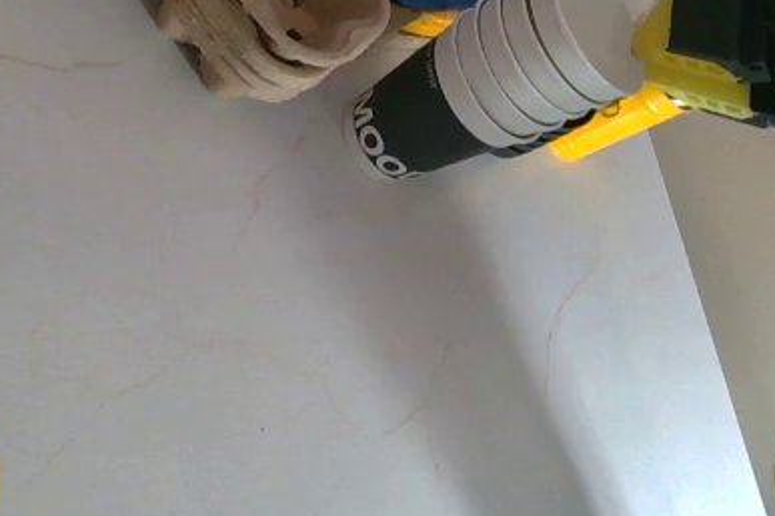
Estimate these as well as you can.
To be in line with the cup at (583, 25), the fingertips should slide 109 mm to the right.
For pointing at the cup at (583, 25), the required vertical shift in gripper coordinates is down.
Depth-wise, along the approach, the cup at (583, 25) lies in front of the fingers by 335 mm.
